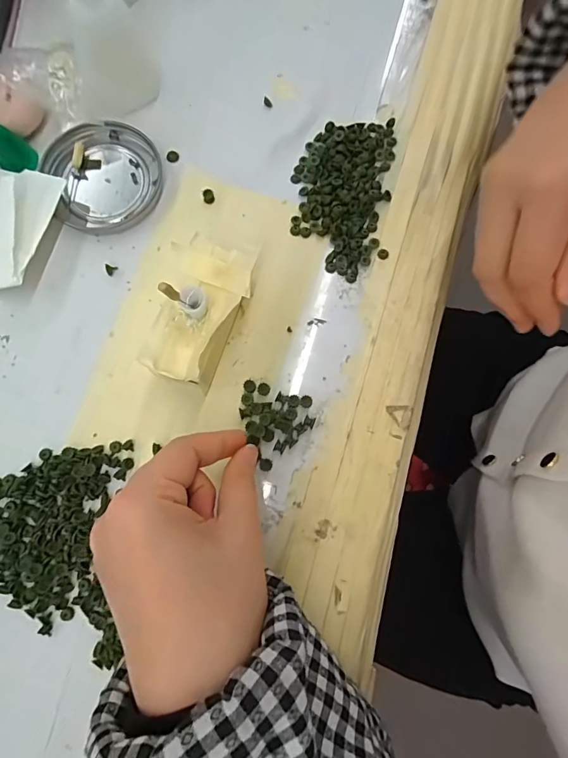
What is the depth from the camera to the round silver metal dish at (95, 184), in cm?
28.6
